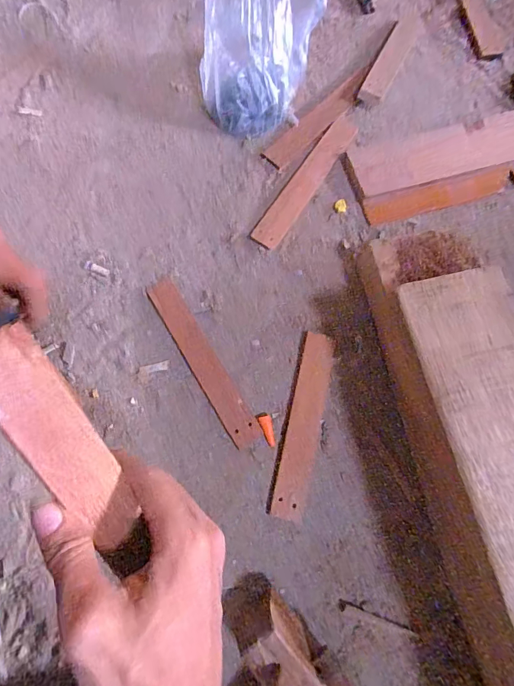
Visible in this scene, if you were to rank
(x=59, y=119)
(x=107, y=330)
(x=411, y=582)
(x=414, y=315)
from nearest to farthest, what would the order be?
1. (x=414, y=315)
2. (x=411, y=582)
3. (x=107, y=330)
4. (x=59, y=119)

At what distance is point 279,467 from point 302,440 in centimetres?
4.2

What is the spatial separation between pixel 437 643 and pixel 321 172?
1.912ft

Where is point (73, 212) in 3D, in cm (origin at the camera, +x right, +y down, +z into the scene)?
(-26.6, -18.9, 55.9)

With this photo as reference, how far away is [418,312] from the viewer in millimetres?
377

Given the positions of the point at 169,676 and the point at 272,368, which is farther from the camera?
the point at 272,368

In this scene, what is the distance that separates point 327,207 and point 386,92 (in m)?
0.23

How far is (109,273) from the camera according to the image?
513 millimetres

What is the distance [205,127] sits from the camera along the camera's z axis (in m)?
0.60

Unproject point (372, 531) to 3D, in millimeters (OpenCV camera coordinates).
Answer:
(128, 209, 443)

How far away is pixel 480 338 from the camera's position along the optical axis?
1.232 ft

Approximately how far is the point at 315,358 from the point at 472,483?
216mm

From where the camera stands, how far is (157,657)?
173 mm

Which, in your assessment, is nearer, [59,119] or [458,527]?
[458,527]

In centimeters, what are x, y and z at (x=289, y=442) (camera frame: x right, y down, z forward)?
(3.8, 11.5, 46.1)

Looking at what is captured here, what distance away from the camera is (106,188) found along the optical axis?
582 millimetres

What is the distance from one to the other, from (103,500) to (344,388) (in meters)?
0.33

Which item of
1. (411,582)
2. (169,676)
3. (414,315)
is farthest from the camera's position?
(411,582)

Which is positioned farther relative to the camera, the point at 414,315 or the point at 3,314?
the point at 414,315

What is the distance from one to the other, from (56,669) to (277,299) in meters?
0.47

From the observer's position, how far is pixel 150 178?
590mm

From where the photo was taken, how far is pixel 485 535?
0.33 m

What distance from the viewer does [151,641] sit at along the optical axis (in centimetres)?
17.3
